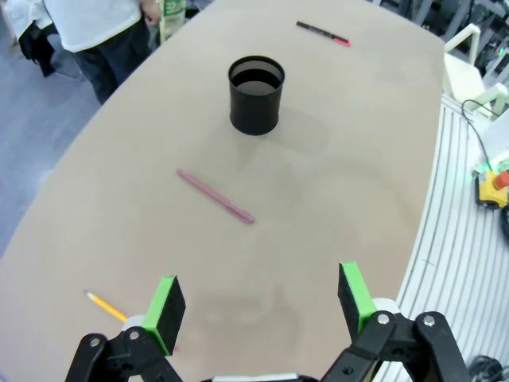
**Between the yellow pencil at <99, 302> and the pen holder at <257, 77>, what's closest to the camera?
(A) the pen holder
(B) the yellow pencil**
(B) the yellow pencil

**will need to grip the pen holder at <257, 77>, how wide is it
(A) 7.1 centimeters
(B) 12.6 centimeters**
(A) 7.1 centimeters

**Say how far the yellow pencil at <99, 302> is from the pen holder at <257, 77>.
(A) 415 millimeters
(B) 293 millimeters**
(A) 415 millimeters

